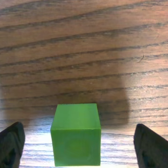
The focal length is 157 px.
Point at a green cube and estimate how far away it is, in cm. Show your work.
Position in the image: (75, 134)
Edge pixels: (51, 135), (100, 134)
Size in pixels = sqrt((100 - 51)^2 + (135 - 134)^2) = 49 px
Real size ≈ 2.5 cm
Depth = focal length * real size / size in pixels = 157 * 2.5 / 49 = 8.0 cm
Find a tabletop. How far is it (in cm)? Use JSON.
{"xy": [69, 38], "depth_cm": 9.2}
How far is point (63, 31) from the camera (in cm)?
9.1
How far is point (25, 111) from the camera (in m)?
0.109
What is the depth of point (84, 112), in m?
0.093
